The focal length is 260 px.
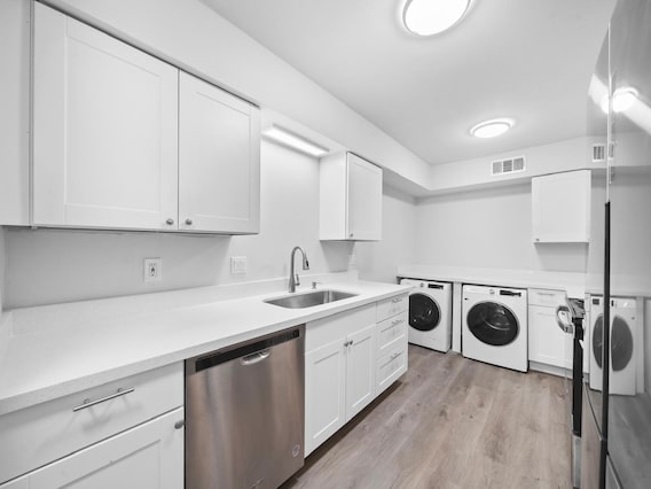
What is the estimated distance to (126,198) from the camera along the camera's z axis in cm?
116

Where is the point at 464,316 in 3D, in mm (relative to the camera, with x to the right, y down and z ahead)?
(1636, 835, 2986)

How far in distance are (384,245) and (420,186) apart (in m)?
0.95

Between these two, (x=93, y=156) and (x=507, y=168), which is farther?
(x=507, y=168)

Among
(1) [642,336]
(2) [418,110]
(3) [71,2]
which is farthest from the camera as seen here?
(2) [418,110]

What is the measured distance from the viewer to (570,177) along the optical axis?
2748 millimetres

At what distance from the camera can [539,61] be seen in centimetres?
169

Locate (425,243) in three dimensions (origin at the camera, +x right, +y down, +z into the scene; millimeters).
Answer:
(1648, -12, 4198)

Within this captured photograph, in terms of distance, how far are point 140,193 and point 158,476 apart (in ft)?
3.53

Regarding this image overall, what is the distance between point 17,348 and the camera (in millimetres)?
982

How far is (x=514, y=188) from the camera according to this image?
345 cm

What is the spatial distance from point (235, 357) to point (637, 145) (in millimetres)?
1382

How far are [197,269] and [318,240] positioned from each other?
3.67ft

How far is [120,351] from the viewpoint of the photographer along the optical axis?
953 millimetres

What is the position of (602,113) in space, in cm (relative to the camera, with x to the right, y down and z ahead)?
(83, -39, 75)

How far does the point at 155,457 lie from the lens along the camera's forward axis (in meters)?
0.93

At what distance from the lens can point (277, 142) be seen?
2141 mm

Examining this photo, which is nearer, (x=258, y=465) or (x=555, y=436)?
(x=258, y=465)

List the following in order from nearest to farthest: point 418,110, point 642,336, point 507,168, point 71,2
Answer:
point 642,336 < point 71,2 < point 418,110 < point 507,168

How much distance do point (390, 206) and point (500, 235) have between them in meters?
1.58

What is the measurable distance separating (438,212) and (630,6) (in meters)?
3.71

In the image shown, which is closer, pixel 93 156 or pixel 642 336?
pixel 642 336

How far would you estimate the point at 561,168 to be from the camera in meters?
2.81
